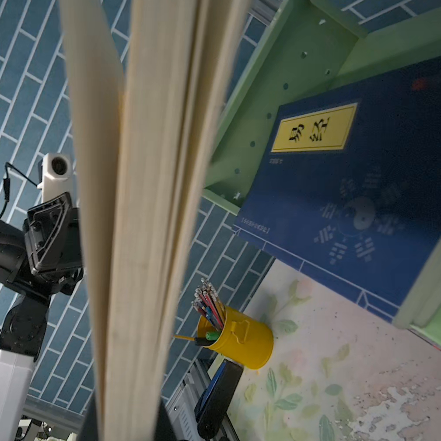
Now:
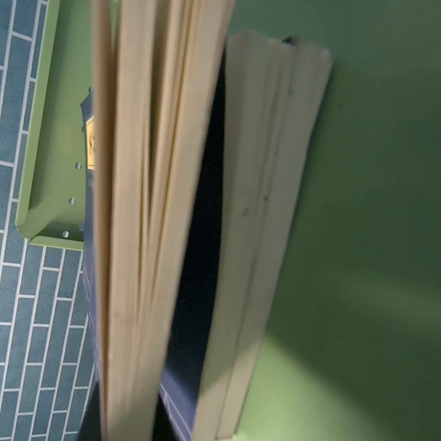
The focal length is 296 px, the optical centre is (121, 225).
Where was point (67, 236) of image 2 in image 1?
[224, 198]
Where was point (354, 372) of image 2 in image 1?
out of view
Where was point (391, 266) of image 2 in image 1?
out of view
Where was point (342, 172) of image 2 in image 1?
out of view
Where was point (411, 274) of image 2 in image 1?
out of view
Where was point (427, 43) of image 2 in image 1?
out of view
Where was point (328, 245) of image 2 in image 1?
out of view
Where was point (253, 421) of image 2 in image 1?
out of view
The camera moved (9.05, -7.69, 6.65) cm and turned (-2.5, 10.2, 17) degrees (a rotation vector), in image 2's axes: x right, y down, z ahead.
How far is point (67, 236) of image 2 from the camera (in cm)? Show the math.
Match in image 1: (224, 198)
Lens distortion: small
Corrected for the turn = (224, 198) rotated by (2.5, -10.2, -17) degrees = (155, 166)
Shift in x = 155 - 67 = 88 px
Pixels from centre = 155 - 121 = 34 px
Depth = (focal length × move right - pixels from centre × move ahead) / shift = (296 × 9.05 - 34 × 6.65) / 88 = (2678.8 - 226.1) / 88 = 2452.7 / 88 = 27.9 cm
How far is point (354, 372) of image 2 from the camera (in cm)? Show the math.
Match in image 1: out of view, so can't triangulate
Depth by eye ≈ 7.8 cm
